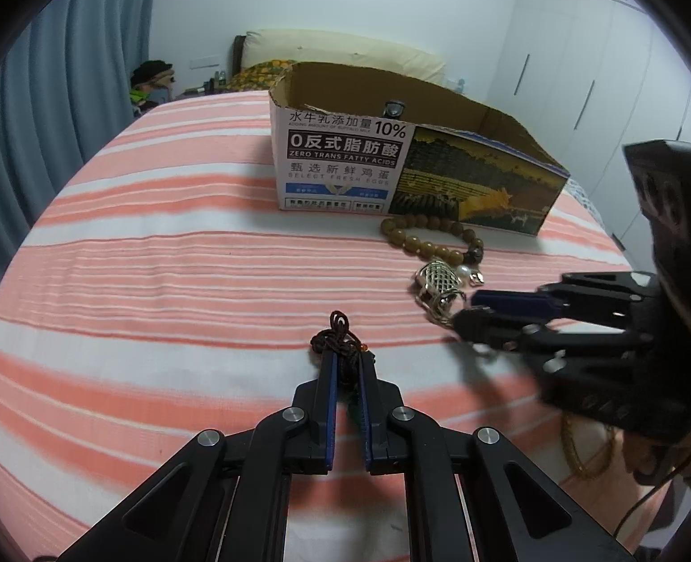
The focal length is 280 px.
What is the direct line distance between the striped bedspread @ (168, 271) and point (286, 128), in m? 0.116 meters
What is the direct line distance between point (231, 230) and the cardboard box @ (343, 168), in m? 0.089 meters
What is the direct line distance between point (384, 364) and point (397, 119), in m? 0.234 meters
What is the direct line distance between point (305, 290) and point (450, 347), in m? 0.089 meters
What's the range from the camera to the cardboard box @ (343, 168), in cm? 18.2 centimeters
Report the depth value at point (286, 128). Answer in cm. 15.4 centimeters
